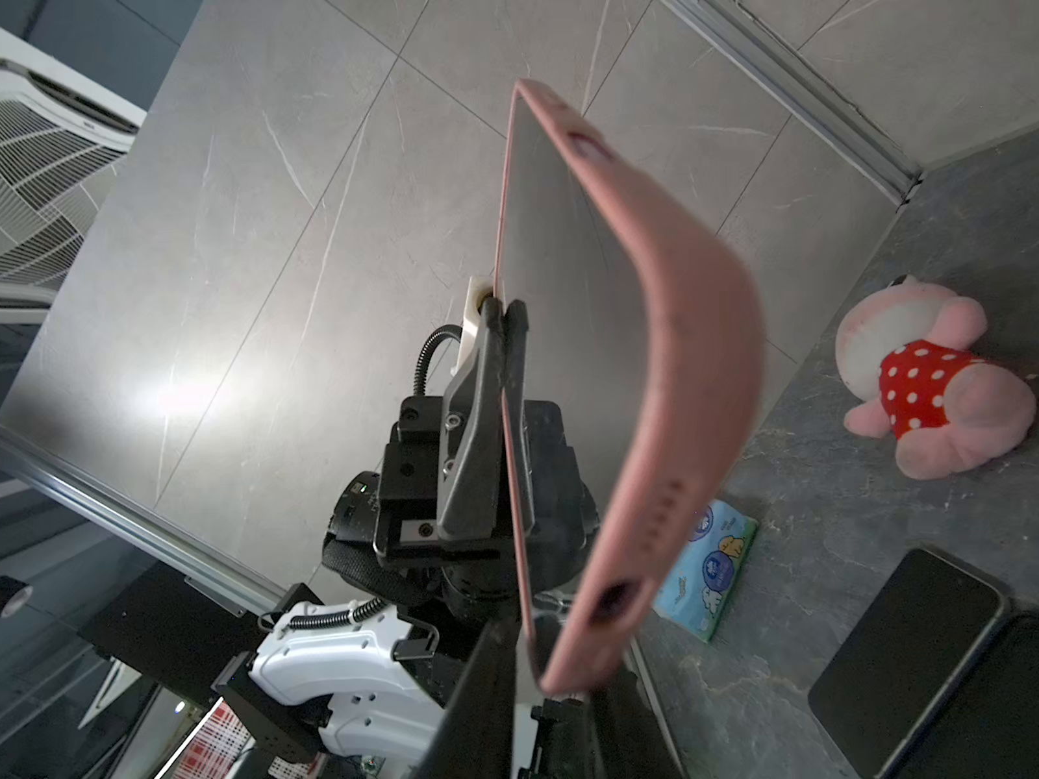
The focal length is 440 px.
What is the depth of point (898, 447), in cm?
34.0
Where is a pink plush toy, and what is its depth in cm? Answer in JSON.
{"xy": [956, 407], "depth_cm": 30.1}
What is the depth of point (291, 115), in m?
0.610
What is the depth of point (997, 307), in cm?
38.7
